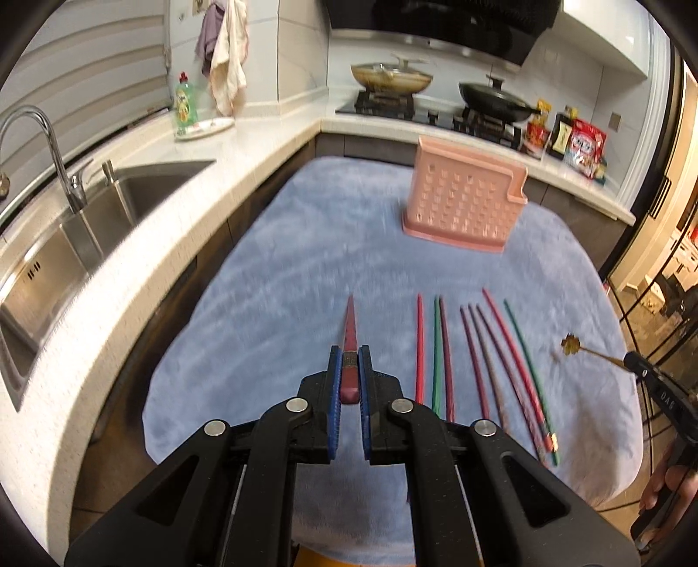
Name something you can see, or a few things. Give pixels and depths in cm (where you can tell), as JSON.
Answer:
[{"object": "steel sink", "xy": [87, 210]}, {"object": "red chopstick", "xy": [350, 332]}, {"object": "gold spoon", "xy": [572, 345], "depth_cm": 27.4}, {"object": "blue mat", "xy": [279, 271], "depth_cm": 34.1}]

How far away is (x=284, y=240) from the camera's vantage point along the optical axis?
38.5 cm

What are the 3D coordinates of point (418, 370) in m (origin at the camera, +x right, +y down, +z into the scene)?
(0.071, 0.091, 0.261)

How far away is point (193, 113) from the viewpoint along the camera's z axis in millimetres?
702

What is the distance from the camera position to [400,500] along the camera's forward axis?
17.5 centimetres

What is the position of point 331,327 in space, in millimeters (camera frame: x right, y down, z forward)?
(-20, 49, 291)

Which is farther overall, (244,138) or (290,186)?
(244,138)

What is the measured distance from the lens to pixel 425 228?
40.5 cm

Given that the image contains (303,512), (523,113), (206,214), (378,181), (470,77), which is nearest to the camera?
(303,512)

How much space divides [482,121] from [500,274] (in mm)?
847

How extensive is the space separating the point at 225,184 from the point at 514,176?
479 millimetres

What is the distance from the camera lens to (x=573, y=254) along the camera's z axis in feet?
1.448

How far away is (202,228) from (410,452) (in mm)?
372

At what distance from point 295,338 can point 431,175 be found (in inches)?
10.84

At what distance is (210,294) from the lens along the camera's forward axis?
307 mm

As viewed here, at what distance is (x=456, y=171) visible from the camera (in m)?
0.323

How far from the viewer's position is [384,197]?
0.494 m

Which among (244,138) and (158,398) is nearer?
(158,398)
